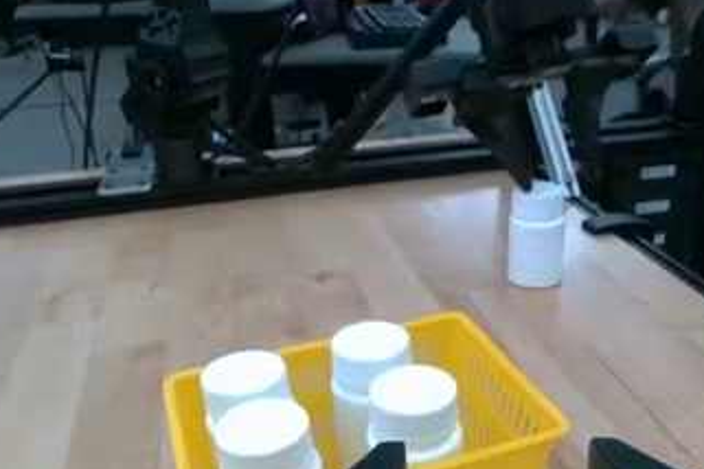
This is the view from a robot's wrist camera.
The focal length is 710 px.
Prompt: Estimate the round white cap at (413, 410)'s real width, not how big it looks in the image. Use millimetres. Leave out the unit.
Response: 33

